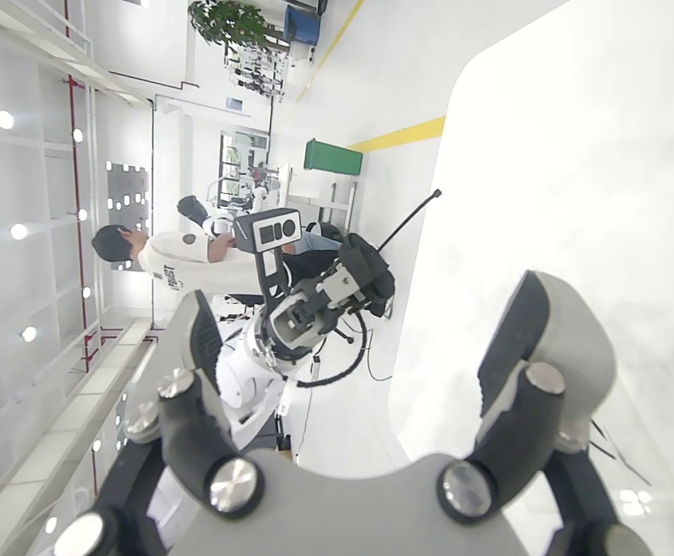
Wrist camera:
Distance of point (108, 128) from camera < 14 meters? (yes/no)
Yes.
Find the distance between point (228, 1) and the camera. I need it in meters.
4.412 meters.
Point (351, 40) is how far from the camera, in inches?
123.6 inches.
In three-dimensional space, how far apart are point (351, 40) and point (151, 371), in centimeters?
397.4 centimeters.
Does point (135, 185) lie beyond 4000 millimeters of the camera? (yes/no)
Yes.
